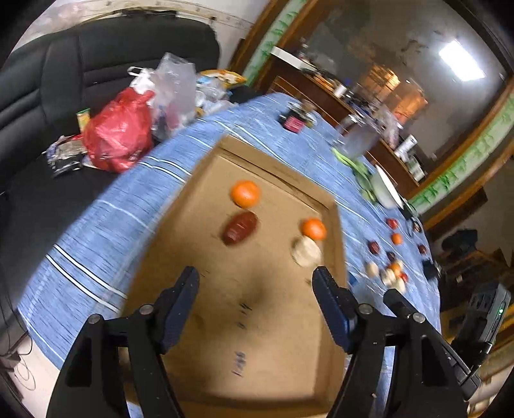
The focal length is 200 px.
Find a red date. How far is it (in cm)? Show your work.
Pixel: (241, 225)
Edges: (222, 241), (255, 215)
Size in pixels = √((255 − 222)² + (241 − 215)²) = 42 px
Real size ≈ 4.4 cm
Distance = focal length × real size / size in pixels = 200 × 4.4 / 42 = 21.0 cm
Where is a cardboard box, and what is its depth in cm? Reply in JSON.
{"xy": [256, 350], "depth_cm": 15.4}
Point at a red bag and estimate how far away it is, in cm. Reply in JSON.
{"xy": [118, 135], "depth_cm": 42.9}
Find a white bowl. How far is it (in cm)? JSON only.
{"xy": [386, 193], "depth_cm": 46.7}
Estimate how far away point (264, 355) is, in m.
0.155
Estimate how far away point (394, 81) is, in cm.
75.2
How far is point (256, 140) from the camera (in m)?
0.334
